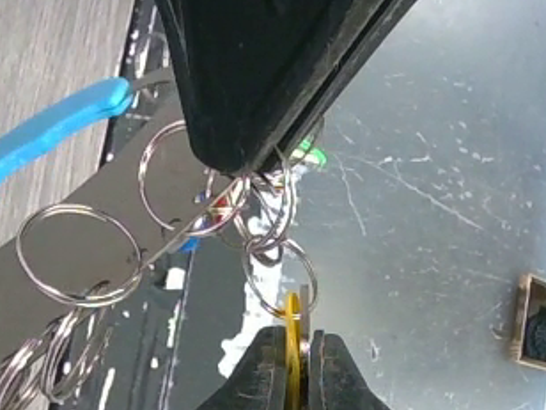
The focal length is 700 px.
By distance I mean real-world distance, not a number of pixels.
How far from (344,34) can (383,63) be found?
419 millimetres

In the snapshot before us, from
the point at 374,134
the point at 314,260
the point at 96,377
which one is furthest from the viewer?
the point at 374,134

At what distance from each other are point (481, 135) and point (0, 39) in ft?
1.26

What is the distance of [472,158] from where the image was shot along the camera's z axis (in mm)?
573

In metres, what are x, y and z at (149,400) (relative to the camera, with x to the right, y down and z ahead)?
(-0.069, 0.109, 0.384)

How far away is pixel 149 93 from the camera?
0.40 m

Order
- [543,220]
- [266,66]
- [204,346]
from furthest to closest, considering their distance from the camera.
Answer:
[543,220]
[204,346]
[266,66]

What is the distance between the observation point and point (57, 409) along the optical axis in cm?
35.3

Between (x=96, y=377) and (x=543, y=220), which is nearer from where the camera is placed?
(x=96, y=377)

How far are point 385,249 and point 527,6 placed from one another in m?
0.29

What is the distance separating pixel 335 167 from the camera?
0.48 metres

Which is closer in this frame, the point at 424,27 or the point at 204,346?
the point at 204,346

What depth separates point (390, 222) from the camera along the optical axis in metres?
0.51

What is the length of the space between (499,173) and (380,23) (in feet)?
1.67

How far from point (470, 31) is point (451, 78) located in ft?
0.17

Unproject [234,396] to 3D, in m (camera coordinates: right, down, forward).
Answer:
(-0.006, 0.028, 0.101)

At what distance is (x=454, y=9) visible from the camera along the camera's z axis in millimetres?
568

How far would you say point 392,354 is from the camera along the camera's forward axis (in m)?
0.50

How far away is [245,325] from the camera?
425 mm

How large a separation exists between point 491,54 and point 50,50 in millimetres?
381

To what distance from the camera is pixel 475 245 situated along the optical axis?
0.57 m

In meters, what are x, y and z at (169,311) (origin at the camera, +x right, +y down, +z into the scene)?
(-0.059, 0.061, 0.395)
